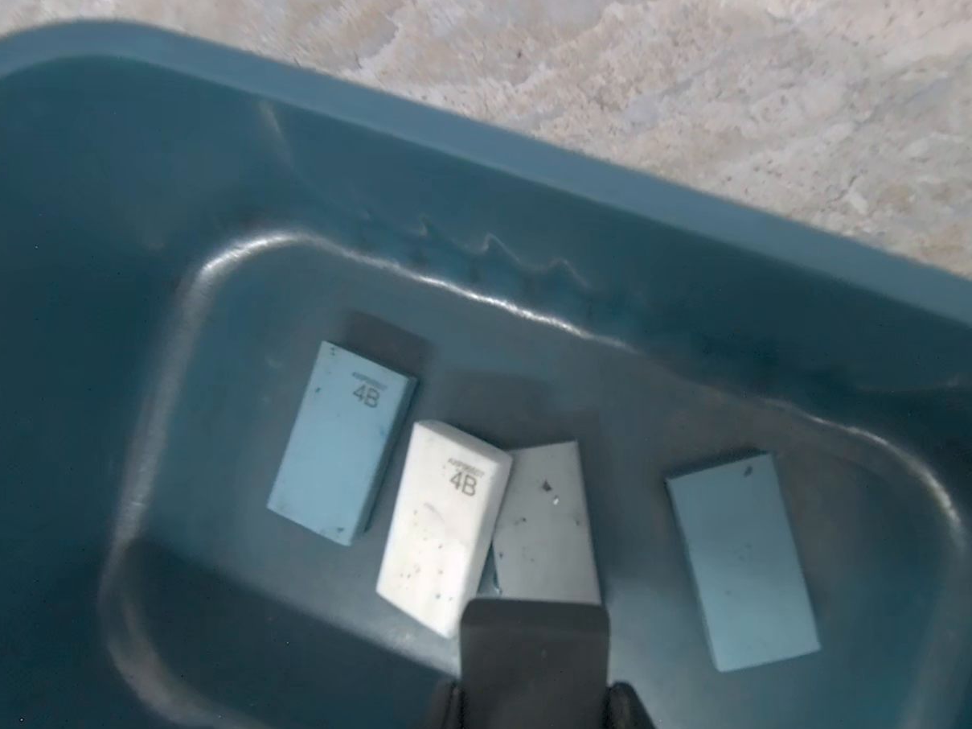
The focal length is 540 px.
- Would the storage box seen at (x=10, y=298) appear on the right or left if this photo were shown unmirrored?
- Left
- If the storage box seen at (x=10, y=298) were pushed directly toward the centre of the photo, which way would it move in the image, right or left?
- Right
